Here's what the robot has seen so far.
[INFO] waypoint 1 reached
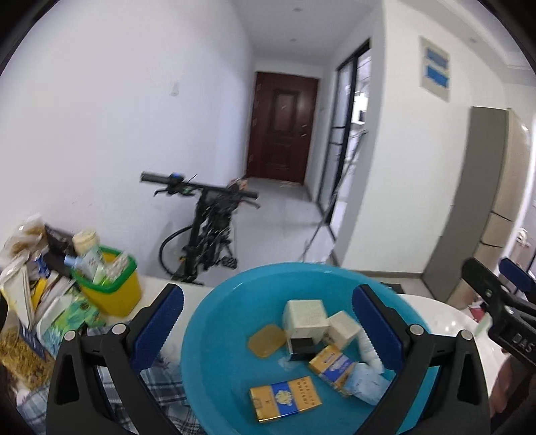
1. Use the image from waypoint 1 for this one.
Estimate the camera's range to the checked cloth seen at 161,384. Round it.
7 inches
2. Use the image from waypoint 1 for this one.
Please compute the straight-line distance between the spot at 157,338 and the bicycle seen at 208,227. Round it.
45 inches
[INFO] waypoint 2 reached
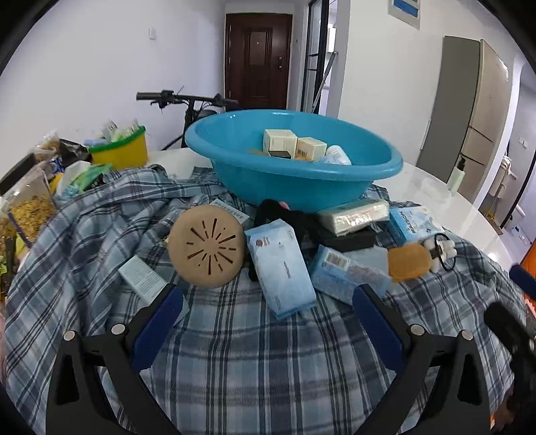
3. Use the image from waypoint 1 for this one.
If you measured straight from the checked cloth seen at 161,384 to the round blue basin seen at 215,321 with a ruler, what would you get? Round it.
5 inches
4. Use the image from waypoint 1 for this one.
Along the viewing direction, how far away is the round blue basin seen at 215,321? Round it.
9 inches
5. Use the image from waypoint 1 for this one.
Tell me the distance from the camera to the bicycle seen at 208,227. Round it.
46 inches
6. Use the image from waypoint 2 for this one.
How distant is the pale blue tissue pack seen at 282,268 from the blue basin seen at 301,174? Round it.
3 inches
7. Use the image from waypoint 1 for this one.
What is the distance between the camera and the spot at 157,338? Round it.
3 inches
